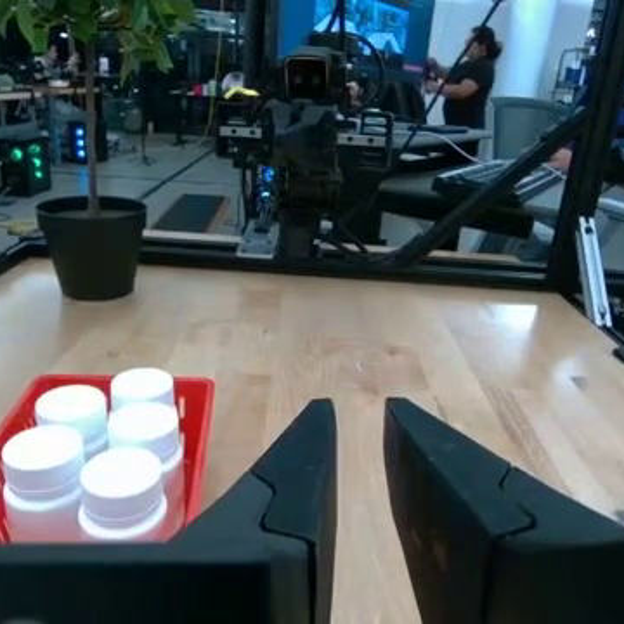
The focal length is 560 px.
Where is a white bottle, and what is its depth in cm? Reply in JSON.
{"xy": [42, 451], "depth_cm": 26.2}
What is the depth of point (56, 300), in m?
0.63
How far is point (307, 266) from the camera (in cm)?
76.7
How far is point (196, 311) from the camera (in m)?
0.63
